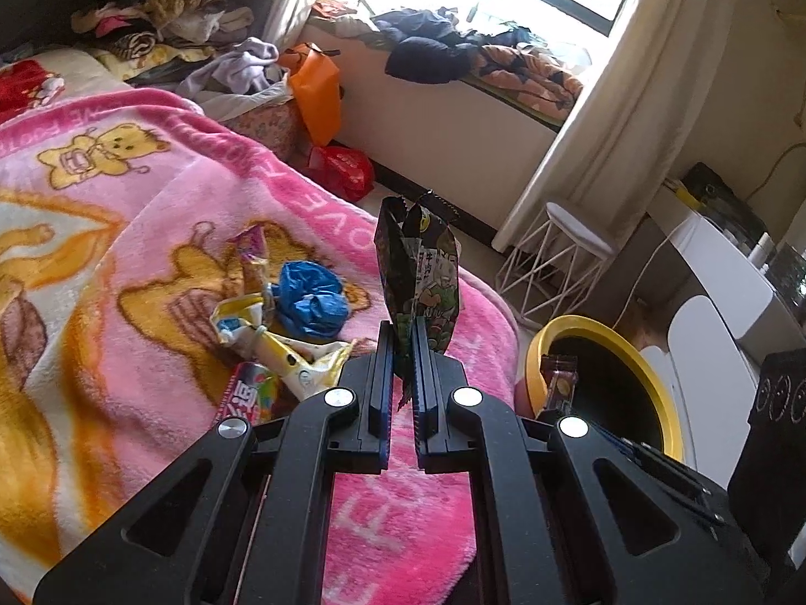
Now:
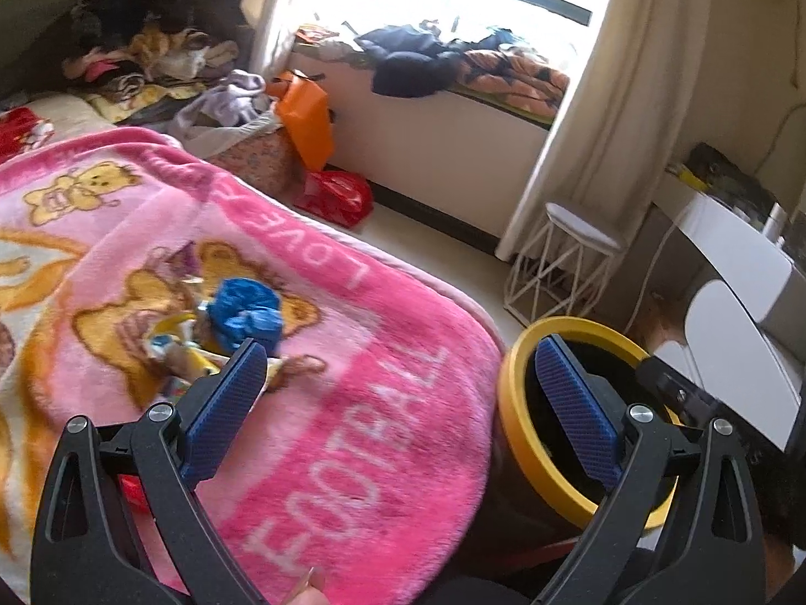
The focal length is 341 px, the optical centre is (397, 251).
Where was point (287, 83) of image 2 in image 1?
[300, 55]
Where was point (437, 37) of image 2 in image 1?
[455, 27]
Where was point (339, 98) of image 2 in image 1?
[351, 75]
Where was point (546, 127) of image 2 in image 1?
[553, 128]
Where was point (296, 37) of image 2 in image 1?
[313, 10]
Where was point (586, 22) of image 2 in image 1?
[605, 32]
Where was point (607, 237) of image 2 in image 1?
[602, 241]
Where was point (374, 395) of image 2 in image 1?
hidden
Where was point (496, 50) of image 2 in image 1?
[513, 47]
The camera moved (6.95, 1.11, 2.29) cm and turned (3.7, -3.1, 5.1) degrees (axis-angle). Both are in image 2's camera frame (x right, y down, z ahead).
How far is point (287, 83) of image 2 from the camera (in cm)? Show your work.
In image 1: (300, 55)
Lens distortion: too large to triangulate
Depth ≈ 135.2 cm
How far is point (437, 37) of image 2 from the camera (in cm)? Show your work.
In image 1: (455, 27)
Lens distortion: too large to triangulate
Depth ≈ 135.3 cm
